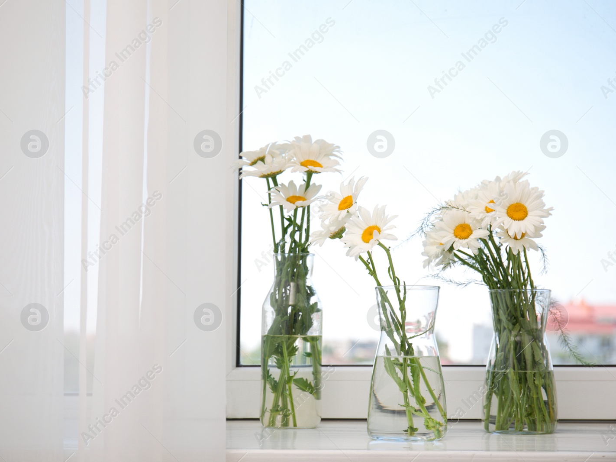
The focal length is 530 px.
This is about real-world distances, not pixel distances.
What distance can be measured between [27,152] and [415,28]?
82 cm

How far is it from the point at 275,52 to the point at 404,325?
65cm

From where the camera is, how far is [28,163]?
776mm

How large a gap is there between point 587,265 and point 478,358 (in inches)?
11.9

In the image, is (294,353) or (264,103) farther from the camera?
(264,103)

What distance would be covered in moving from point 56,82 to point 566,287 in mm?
1035

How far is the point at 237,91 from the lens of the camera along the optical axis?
1.12 m

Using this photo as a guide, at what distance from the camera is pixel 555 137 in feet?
3.77

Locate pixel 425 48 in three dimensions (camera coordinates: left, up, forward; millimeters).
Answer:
(-256, 398, 1160)

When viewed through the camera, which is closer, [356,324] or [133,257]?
[133,257]

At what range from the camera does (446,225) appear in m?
0.88

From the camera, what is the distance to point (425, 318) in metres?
0.86

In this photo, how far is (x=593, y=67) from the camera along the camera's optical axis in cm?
116

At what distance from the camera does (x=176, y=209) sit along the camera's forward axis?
81 centimetres

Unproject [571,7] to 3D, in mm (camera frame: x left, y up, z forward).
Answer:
(-573, 486, 1166)

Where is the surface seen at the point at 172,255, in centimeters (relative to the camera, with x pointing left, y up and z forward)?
(21, -4, 80)

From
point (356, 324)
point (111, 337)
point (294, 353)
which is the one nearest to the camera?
point (111, 337)

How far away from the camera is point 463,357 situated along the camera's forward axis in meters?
1.11

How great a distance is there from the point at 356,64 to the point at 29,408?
0.89 metres

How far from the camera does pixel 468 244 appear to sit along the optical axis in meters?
0.86

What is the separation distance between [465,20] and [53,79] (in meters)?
0.85

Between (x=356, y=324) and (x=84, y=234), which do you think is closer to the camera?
(x=84, y=234)

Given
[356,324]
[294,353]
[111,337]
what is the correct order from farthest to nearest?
1. [356,324]
2. [294,353]
3. [111,337]
